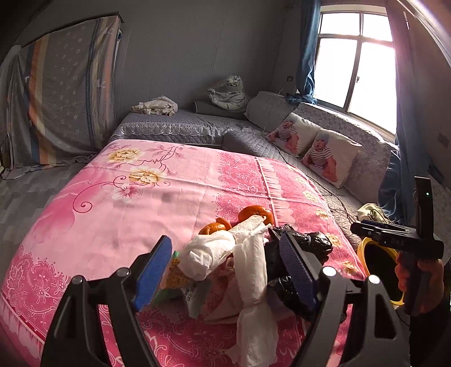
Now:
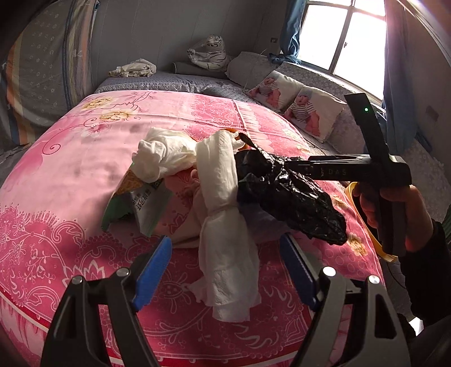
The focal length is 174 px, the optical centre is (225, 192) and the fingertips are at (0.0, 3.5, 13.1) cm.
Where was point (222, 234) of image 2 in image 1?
[254, 323]
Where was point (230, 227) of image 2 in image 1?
[260, 318]
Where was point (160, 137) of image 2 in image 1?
[206, 246]
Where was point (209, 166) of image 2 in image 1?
[246, 272]
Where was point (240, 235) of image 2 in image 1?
[267, 322]
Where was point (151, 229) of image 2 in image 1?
[197, 313]
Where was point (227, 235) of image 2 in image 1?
[258, 323]
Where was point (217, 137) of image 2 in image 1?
[252, 243]
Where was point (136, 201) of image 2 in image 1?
[186, 295]
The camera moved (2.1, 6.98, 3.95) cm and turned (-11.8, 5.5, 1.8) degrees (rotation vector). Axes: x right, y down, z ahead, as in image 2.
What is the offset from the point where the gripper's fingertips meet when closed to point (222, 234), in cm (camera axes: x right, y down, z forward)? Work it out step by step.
Same point in image 1: (254, 323)
Lens distortion: too large to triangulate
Estimated depth: about 12.2 cm
Right of the camera = (x - centre x) * depth / focal length = (222 - 225) * 12.2 / 174 = -0.2 cm
Down from the camera = (y - centre y) * depth / focal length = (234 - 192) * 12.2 / 174 = 2.9 cm
From the fingertips = (right, down, depth) - fingertips = (-0.2, 2.9, 12.2) - (0.0, 3.5, 13.1) = (-0.2, -0.6, -0.9) cm
Would the fingertips close on that exact spot? yes
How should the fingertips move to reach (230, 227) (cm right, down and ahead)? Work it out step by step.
Same point in image 1: (260, 318)
Lens distortion: too large to triangulate
Estimated depth: about 12.6 cm
Right of the camera = (x - centre x) * depth / focal length = (230 - 225) * 12.6 / 174 = 0.4 cm
Down from the camera = (y - centre y) * depth / focal length = (227 - 192) * 12.6 / 174 = 2.5 cm
From the fingertips = (right, down, depth) - fingertips = (0.4, 2.5, 12.6) - (0.0, 3.5, 13.1) = (0.4, -1.0, -0.5) cm
Would the fingertips close on that exact spot? yes
